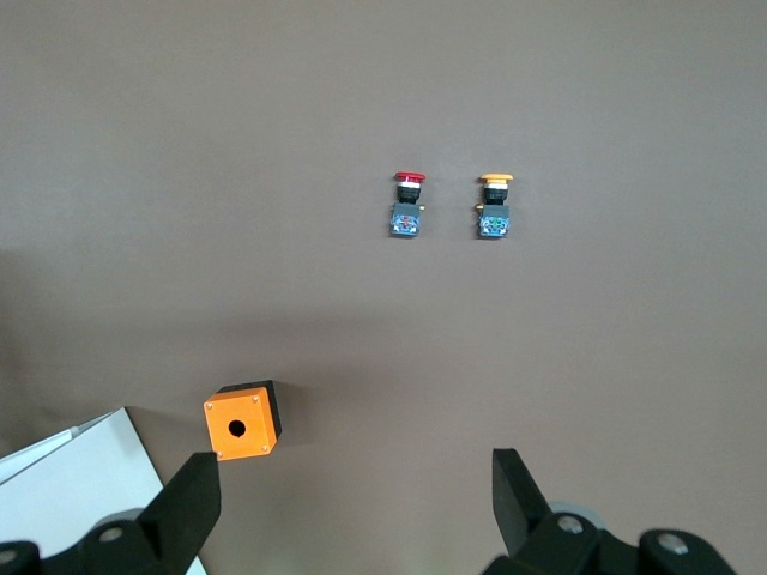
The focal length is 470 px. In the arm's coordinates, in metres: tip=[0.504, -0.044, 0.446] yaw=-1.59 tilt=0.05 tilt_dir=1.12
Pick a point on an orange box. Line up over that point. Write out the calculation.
Orange box: pixel (241, 413)
Where the gripper would land: (391, 302)
Offset right in the image ~ -0.185 m
Offset up in the image ~ -0.130 m
Image right, in the arm's axes = (cos(yaw), sin(yaw)) = (cos(-1.59), sin(-1.59)) = (-0.019, -1.000)
Image up, in the arm's axes = (-sin(yaw), cos(yaw)) = (1.000, -0.019)
Move = offset right * image right + offset up * image up = -0.185 * (-0.019, -1.000) + (-0.130) * (1.000, -0.019) = (-0.126, 0.187) m
Target = tip + move = (0.504, -0.044) + (-0.126, 0.187) = (0.378, 0.143) m
Distance to move = sqrt((-0.126)**2 + 0.187**2) = 0.225 m
Lined up to begin with (within 0.02 m)? 0.225 >= 0.02, so no
